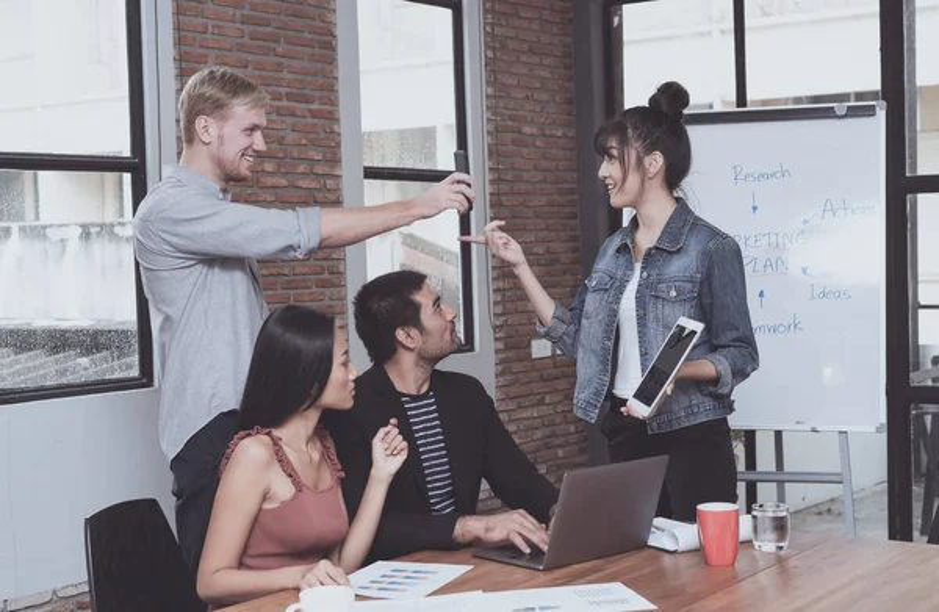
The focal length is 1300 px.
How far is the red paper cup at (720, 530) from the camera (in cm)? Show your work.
Edge pixels: (718, 502), (718, 566)
True size ≈ 11.6 cm
Size in pixels = 566 - 502 = 64 px
Depth = focal length · true size / size in pixels = 1300 · 11.6 / 64 = 235.6 cm
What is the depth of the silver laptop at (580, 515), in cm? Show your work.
Edge pixels: (473, 552), (656, 509)
True size ≈ 34.7 cm
Size in pixels = √((656 - 473)² + (552 - 509)²) = 188 px
Depth = focal length · true size / size in pixels = 1300 · 34.7 / 188 = 239.9 cm
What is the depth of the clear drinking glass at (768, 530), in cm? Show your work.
Edge pixels: (771, 502), (771, 552)
True size ≈ 9.5 cm
Size in pixels = 552 - 502 = 50 px
Depth = focal length · true size / size in pixels = 1300 · 9.5 / 50 = 247.0 cm
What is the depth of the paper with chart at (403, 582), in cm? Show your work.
Edge pixels: (351, 574), (464, 573)
True size ≈ 20.0 cm
Size in pixels = √((464 - 351)² + (574 - 573)²) = 113 px
Depth = focal length · true size / size in pixels = 1300 · 20.0 / 113 = 230.1 cm
